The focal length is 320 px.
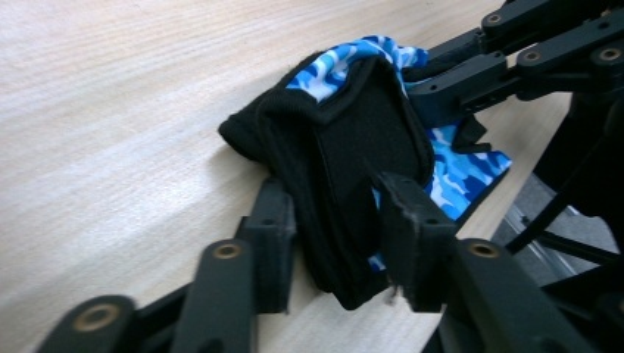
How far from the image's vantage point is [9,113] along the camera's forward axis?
9.2 centimetres

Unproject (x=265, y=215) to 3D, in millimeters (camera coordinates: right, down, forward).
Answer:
(-11, 9, 74)

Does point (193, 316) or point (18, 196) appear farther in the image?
point (18, 196)

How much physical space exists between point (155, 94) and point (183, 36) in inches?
1.23

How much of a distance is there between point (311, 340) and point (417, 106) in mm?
100

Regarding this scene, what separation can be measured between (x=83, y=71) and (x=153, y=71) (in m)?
0.021

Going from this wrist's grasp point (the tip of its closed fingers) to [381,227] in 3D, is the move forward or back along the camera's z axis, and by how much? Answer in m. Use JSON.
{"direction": "back", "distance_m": 0.021}

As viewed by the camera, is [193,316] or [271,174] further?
[271,174]

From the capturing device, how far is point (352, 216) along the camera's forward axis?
9.1 centimetres

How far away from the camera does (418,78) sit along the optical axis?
144 mm

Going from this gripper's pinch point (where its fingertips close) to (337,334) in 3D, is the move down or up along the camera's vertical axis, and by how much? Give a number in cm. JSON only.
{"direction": "down", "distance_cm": 4.4}

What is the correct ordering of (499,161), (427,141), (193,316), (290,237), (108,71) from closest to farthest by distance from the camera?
(193,316) → (290,237) → (108,71) → (427,141) → (499,161)

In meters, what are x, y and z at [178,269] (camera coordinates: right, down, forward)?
(-0.039, 0.027, 0.093)

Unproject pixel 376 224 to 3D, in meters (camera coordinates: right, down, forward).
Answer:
(0.019, 0.014, 0.096)

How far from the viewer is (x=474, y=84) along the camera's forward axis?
0.129 m

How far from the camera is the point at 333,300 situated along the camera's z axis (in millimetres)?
108

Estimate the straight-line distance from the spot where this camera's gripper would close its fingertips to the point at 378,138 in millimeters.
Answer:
26

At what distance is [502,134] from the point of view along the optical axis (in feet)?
0.613

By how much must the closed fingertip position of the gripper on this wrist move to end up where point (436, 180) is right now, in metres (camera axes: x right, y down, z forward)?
(0.046, -0.006, 0.029)

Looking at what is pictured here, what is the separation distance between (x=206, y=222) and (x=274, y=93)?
4.7 cm

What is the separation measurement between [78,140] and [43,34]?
0.135 feet

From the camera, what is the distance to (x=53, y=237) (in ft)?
0.277

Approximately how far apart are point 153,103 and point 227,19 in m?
0.055

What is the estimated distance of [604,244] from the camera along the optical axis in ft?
4.089

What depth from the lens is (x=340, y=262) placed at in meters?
0.091

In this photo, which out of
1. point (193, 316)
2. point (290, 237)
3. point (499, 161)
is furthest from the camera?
point (499, 161)

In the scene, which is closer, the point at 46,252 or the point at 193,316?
the point at 193,316
